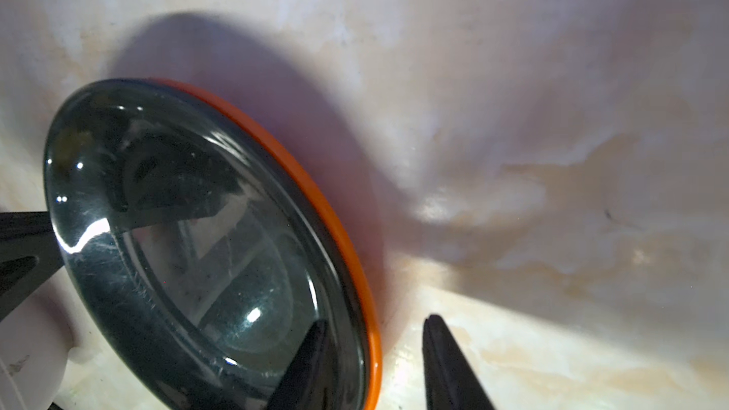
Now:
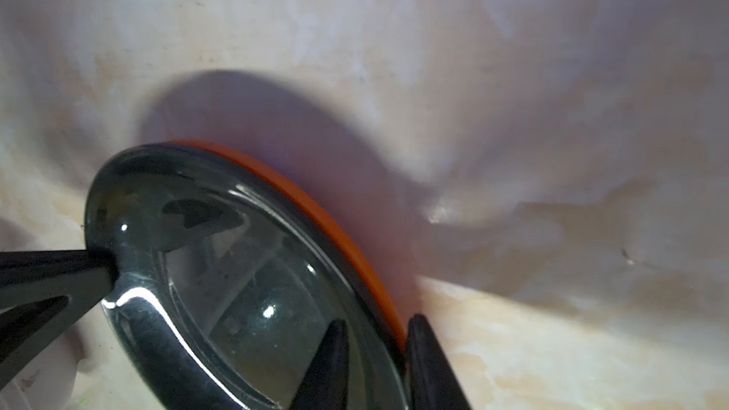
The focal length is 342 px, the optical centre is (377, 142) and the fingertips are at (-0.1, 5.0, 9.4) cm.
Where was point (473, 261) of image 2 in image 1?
[457, 228]
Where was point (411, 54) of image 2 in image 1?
[392, 13]
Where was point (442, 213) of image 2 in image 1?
[424, 180]
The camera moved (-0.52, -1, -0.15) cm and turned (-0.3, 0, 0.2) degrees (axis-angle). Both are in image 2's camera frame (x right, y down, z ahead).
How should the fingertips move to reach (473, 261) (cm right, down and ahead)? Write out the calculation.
Same point in image 1: (457, 228)
Lens distortion: small
Corrected for the turn = (457, 228) rotated by (0.3, 0, -0.2) degrees = (457, 226)
Shift in y = 226 - 261 = -35 px
Pixels from centre = 226 - 142 = 84 px
Depth = (focal length · move down - pixels from centre · move ahead) / shift = (342 · (-1) - 84 · (-0.15)) / (-35) = (-342 - (-12.6)) / (-35) = -329.4 / (-35) = 9.4 cm
Right of the camera ≈ 2.6 cm
Down from the camera ≈ 3.1 cm
Offset = (right, down, depth) - fingertips = (2.6, 3.1, 9.4) - (-0.1, 5.0, 9.4) = (2.7, -1.9, 0.0) cm
Is that point where the fingertips would close? maybe
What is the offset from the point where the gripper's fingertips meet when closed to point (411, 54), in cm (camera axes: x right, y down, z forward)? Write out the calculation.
Same point in image 1: (392, 13)
Lens distortion: small
Corrected for the turn = (392, 13) rotated by (0.3, 0, -0.2) degrees = (392, 11)
Shift in y = 11 - 54 = -43 px
Pixels from centre = 11 - 142 = -131 px
Depth = (focal length · move down - pixels from centre · move ahead) / shift = (342 · (-1) - (-131) · (-0.15)) / (-43) = (-342 - 19.65) / (-43) = -361.65 / (-43) = 8.4 cm
Right of the camera ≈ 0.8 cm
Down from the camera ≈ -2.0 cm
Offset = (right, down, depth) - fingertips = (0.8, -2.0, 8.4) - (-0.1, 5.0, 9.4) = (0.9, -7.0, -1.0) cm
Is that point where the fingertips would close? no
